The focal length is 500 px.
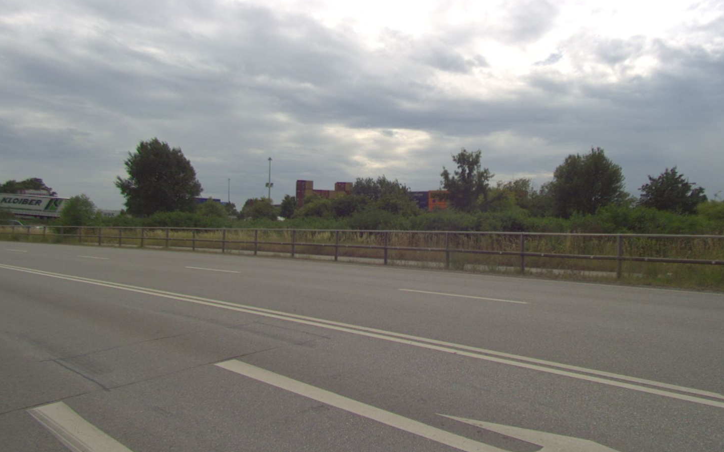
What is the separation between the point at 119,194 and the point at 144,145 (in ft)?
24.6

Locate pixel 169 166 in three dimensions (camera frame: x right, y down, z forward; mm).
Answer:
(-25905, -7905, 68645)

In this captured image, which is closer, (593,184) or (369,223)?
(369,223)

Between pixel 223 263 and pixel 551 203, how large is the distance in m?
46.4

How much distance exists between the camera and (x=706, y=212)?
44.0 metres

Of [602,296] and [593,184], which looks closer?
[602,296]

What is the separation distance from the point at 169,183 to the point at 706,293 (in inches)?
2644

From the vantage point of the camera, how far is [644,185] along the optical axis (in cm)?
5736

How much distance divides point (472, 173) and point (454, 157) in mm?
2192

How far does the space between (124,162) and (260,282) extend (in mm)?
63088

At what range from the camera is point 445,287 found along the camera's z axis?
10.9 metres

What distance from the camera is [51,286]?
1214 centimetres

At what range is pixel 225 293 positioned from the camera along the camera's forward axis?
10.4m

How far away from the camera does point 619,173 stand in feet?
179

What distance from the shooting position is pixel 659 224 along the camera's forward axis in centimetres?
1856

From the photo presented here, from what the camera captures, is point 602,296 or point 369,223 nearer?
point 602,296

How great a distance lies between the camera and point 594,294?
969 centimetres

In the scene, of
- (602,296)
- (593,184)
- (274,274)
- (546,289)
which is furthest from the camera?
(593,184)

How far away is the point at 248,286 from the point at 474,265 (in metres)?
7.30

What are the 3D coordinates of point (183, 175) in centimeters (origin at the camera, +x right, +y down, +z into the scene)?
(-2478, -696, 7095)

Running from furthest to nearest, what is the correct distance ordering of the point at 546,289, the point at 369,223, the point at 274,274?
the point at 369,223 > the point at 274,274 > the point at 546,289

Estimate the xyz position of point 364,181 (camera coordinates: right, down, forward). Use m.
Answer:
(0.47, -5.81, 67.17)

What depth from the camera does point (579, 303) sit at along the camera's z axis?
28.5 feet
